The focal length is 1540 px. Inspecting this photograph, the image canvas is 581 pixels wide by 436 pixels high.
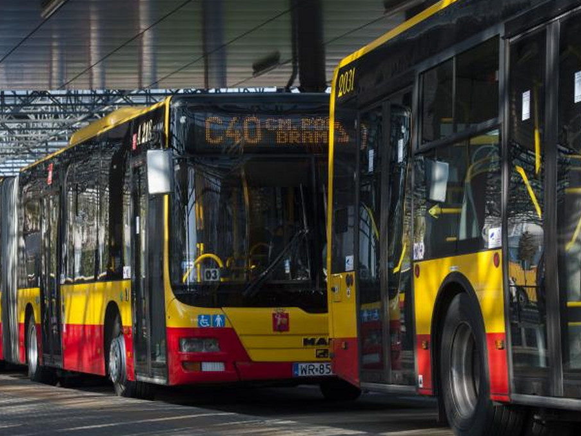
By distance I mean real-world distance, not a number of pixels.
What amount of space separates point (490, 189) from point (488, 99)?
61cm

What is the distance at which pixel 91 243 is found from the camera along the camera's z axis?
1852 cm

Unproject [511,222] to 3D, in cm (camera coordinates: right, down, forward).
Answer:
(139, 3, 969)

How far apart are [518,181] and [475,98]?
0.99m

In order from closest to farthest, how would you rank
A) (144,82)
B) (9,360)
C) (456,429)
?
(456,429), (9,360), (144,82)

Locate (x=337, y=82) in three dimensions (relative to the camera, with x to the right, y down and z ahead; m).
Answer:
(0.42, -1.20, 13.61)

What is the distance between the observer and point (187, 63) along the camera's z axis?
3274cm

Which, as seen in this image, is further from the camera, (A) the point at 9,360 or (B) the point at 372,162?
(A) the point at 9,360

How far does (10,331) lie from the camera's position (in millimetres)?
23634

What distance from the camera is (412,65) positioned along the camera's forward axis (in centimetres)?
1161

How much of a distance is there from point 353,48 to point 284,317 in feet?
54.2

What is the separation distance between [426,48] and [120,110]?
298 inches

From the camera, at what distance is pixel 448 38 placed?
10889 mm

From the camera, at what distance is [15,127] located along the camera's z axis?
61.5 metres

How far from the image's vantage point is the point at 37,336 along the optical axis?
21.6 metres

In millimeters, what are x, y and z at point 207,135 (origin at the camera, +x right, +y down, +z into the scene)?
(-836, -826, 15449)

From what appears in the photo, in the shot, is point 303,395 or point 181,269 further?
point 303,395

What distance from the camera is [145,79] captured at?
115ft

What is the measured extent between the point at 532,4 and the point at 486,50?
82 cm

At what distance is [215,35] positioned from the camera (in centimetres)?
2948

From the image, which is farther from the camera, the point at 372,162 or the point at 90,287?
the point at 90,287

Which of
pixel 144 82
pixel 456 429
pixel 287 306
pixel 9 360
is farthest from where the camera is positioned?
pixel 144 82

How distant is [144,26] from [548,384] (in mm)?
20117
